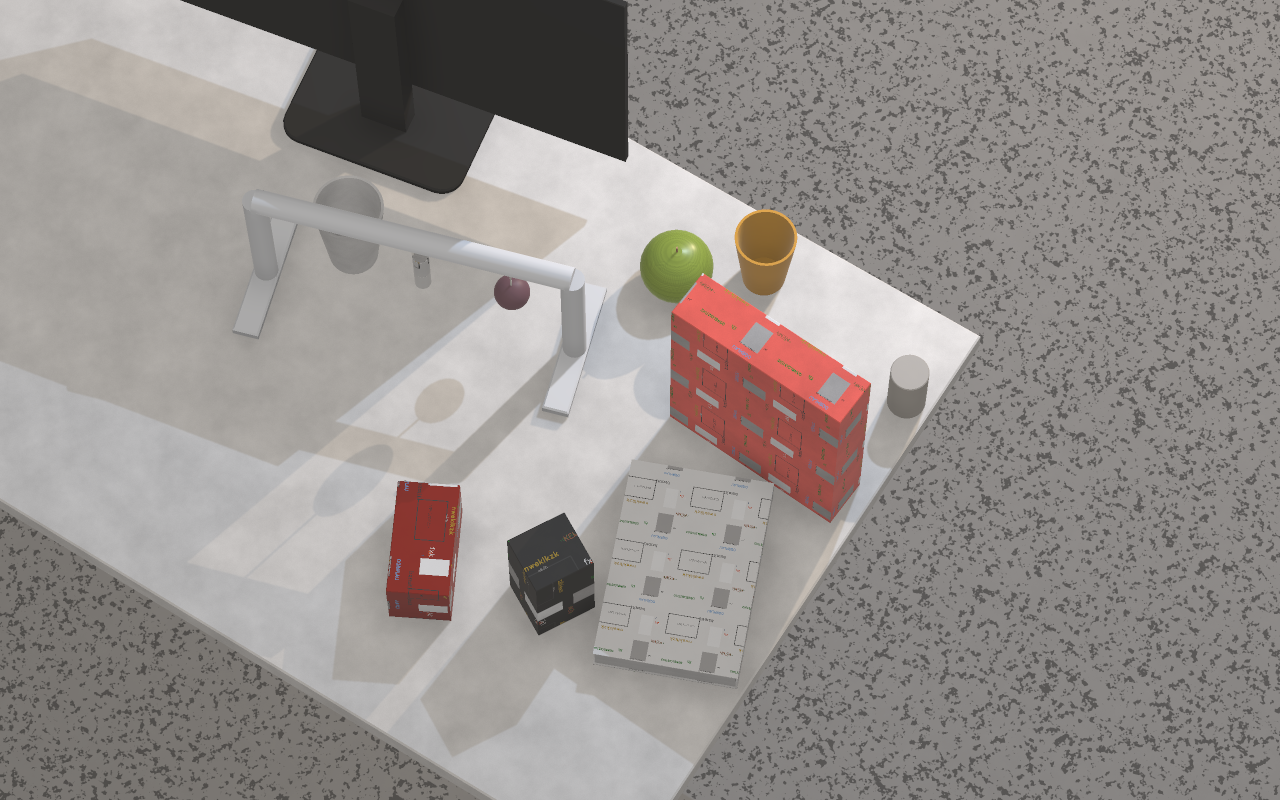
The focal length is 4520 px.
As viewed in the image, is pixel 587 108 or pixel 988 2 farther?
pixel 988 2

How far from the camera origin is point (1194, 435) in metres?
5.757

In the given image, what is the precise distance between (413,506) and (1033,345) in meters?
1.216

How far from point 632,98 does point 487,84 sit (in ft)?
3.191

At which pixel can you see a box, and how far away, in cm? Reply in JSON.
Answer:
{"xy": [767, 397], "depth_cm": 476.3}

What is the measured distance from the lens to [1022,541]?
5.697m

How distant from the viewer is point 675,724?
4845mm

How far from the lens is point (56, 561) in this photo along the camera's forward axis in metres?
5.687

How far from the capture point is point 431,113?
513.5 centimetres

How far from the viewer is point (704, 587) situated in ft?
15.994

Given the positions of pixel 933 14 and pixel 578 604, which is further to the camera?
pixel 933 14

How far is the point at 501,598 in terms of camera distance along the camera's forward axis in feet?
16.090

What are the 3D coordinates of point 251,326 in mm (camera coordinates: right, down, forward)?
(-432, -82, 5024)

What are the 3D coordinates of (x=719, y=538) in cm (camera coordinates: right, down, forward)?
(8.6, 15.0, 489.8)

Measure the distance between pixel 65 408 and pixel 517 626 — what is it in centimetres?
56.5

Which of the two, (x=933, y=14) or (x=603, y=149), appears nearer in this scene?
(x=603, y=149)

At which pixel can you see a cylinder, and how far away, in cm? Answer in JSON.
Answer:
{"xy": [908, 386], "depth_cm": 492.2}

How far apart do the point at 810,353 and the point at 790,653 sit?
98.2 centimetres

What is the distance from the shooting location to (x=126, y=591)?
567.0 cm
